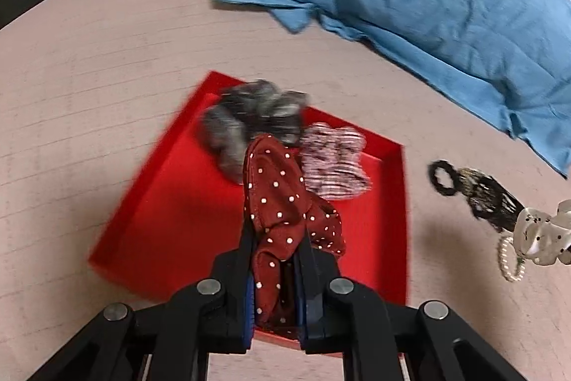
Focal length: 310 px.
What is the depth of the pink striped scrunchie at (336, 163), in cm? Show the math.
Real size ≈ 7.7 cm
Edge pixels: (329, 125), (340, 200)
Size in pixels = √((340 − 329)² + (200 − 125)²) = 76 px
Depth = focal length × real size ÷ size in pixels = 310 × 7.7 ÷ 76 = 31.4 cm
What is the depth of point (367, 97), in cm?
43.4
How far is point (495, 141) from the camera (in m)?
0.477
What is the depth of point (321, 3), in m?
0.534
